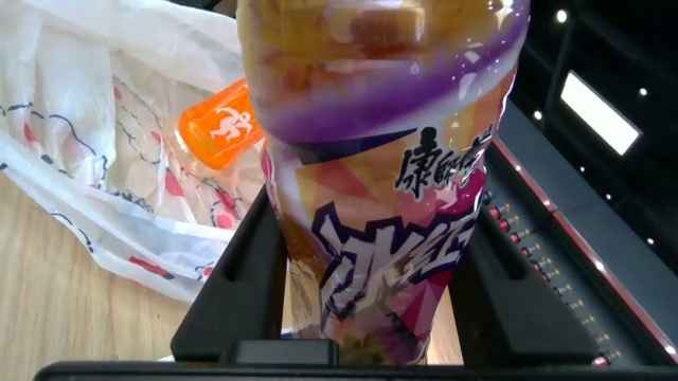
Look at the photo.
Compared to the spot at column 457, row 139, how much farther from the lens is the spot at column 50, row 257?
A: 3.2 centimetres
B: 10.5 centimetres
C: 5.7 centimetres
B
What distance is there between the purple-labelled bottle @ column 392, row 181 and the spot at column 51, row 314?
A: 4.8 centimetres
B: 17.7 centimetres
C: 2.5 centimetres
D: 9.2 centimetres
B
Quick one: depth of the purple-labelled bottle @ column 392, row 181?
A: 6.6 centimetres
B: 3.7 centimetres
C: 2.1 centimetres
A
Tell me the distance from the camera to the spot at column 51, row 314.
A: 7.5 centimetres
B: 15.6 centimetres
B
